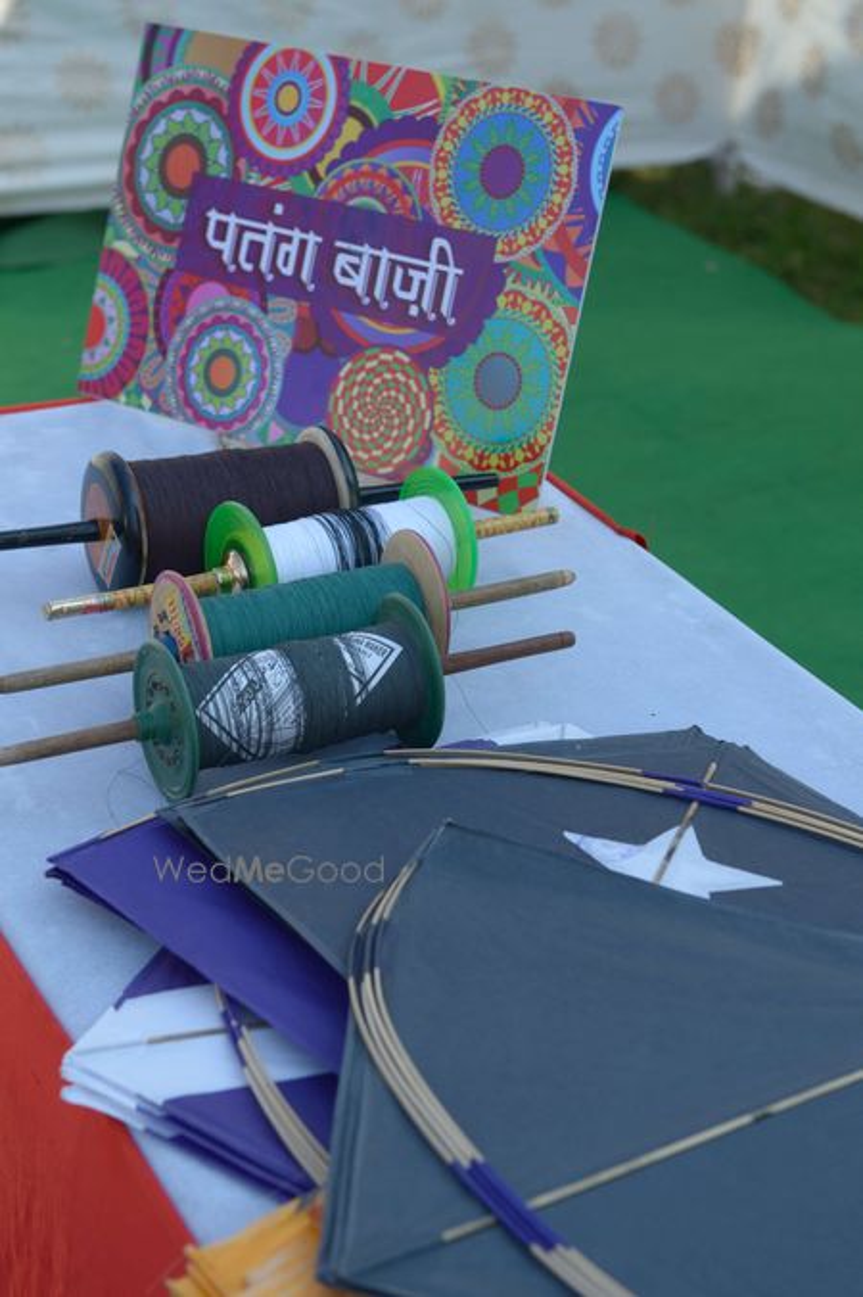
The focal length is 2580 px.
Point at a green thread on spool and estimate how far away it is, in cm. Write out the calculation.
Location: (288, 695)
Endpoints: (139, 730), (438, 664)
Apparent size = √((438 − 139)² + (730 − 664)²) = 306 px
Actual size ≈ 18.6 cm
Distance from the camera = focal length × actual size / apparent size = 2580 × 18.6 / 306 = 156.8 cm
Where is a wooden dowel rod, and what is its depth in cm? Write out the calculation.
Location: (137, 595)
Endpoints: (45, 613), (236, 576)
Apparent size = √((236 − 45)² + (613 − 576)²) = 195 px
Actual size ≈ 13.0 cm
Distance from the camera = focal length × actual size / apparent size = 2580 × 13.0 / 195 = 172.0 cm
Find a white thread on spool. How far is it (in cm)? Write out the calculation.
Location: (384, 518)
Endpoints: (271, 549), (451, 524)
Apparent size = √((451 − 271)² + (549 − 524)²) = 182 px
Actual size ≈ 12.2 cm
Distance from the camera = focal length × actual size / apparent size = 2580 × 12.2 / 182 = 172.9 cm
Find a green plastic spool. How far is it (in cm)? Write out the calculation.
Location: (165, 722)
Endpoints: (150, 641), (181, 797)
Apparent size = √((181 − 150)² + (797 − 641)²) = 159 px
Actual size ≈ 9.5 cm
Distance from the camera = focal length × actual size / apparent size = 2580 × 9.5 / 159 = 154.2 cm
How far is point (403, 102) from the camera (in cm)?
196.7
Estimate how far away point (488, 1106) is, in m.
1.276
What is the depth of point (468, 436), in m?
1.950
